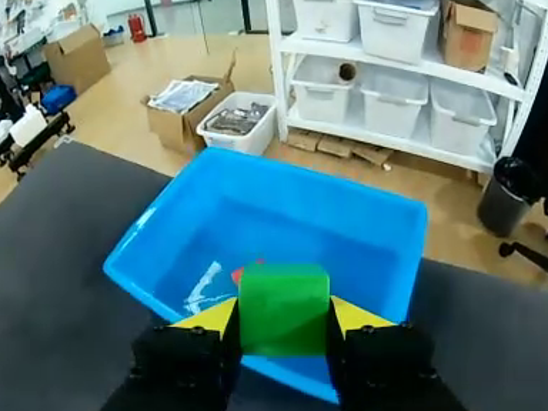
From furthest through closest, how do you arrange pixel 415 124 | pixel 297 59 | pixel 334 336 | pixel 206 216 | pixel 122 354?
pixel 297 59
pixel 415 124
pixel 206 216
pixel 122 354
pixel 334 336

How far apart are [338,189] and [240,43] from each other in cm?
297.9

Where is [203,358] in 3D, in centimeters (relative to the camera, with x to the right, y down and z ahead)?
(-2.1, 4.4, 7.8)

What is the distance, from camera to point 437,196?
1223 millimetres

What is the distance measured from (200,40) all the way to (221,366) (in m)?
3.505

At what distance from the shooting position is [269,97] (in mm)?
1548

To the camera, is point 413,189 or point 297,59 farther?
point 297,59

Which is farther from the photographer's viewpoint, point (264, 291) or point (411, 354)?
point (264, 291)

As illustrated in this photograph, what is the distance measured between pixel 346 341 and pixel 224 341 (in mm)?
39

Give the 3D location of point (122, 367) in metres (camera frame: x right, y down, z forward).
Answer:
(-0.143, 0.151, 0.226)

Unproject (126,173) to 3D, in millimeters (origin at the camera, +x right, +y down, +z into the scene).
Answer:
(-219, -45, 407)

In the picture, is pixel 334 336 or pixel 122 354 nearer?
pixel 334 336

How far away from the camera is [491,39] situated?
2.460 ft

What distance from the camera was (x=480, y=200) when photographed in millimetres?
1167

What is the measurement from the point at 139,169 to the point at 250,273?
1.181 ft

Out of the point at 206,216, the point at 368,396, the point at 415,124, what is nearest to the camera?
the point at 368,396

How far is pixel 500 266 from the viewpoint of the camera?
37.11 inches

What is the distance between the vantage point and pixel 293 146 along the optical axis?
1.541 m

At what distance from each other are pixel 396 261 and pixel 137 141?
184.2 centimetres

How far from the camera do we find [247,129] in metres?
1.487

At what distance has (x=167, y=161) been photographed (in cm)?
159.4

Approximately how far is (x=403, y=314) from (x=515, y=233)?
128.9 centimetres

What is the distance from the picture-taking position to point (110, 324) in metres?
0.255
